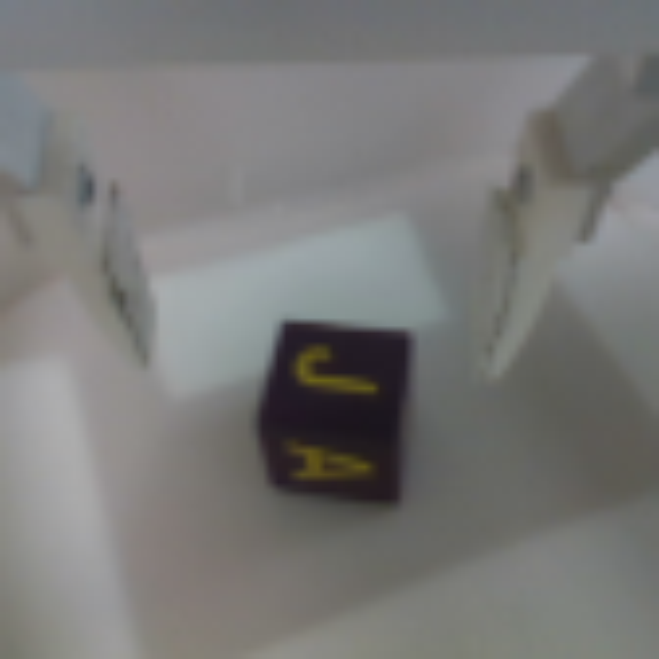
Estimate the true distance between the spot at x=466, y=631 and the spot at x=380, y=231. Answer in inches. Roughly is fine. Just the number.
5
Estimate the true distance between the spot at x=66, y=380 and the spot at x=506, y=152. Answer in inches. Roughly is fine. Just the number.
7
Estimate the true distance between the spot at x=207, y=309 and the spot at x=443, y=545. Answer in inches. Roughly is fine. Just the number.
4
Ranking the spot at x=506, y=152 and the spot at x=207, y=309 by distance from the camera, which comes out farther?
spot at x=506, y=152
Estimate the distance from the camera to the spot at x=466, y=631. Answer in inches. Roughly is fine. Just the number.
8
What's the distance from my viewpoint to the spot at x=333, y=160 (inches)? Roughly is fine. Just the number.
11
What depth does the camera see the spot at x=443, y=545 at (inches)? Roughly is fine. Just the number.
8
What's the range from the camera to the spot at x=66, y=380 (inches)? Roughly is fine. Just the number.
10
